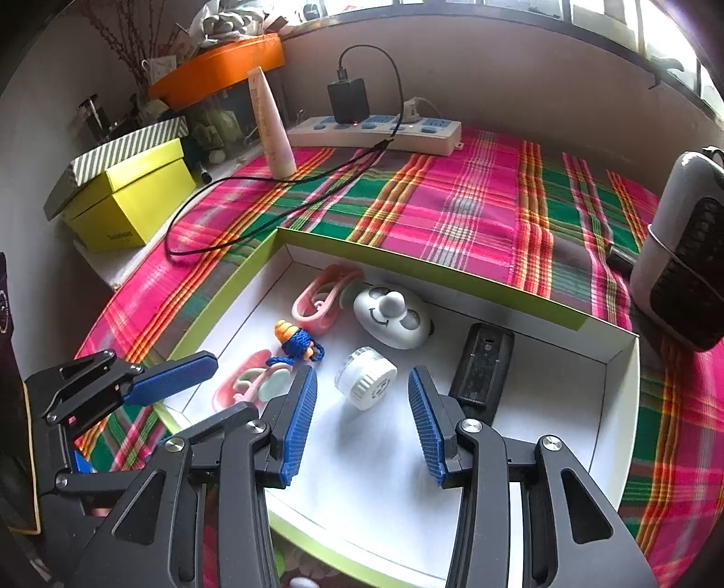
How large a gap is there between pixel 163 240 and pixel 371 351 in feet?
1.072

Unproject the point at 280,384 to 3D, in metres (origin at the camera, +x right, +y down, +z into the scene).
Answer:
(-0.044, 0.046, 0.147)

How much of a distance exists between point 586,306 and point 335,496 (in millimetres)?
195

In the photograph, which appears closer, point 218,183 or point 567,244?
point 567,244

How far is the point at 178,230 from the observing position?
29.2 cm

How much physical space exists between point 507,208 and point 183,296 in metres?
0.302

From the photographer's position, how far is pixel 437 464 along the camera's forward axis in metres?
0.069

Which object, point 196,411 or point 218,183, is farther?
point 218,183

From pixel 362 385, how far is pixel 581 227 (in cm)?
23.9

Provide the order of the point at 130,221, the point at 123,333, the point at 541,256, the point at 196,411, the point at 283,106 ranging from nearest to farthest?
the point at 196,411
the point at 541,256
the point at 123,333
the point at 130,221
the point at 283,106

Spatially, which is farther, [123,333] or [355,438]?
[123,333]

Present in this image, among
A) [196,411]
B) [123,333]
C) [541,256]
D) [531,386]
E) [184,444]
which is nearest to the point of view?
[184,444]

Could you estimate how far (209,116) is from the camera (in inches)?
14.10

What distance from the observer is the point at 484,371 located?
11.6 centimetres

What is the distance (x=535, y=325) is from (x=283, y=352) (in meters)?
0.148

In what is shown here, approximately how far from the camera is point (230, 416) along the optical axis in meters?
0.093

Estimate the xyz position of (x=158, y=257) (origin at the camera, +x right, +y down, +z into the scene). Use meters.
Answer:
(-0.245, -0.056, 0.272)

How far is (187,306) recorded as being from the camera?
209mm

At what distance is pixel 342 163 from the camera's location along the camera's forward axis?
308 millimetres

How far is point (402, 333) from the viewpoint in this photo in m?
0.140

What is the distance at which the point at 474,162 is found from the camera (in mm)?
268

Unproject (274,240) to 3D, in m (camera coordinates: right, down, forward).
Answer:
(-0.060, -0.044, 0.186)

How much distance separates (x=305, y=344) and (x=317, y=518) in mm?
95
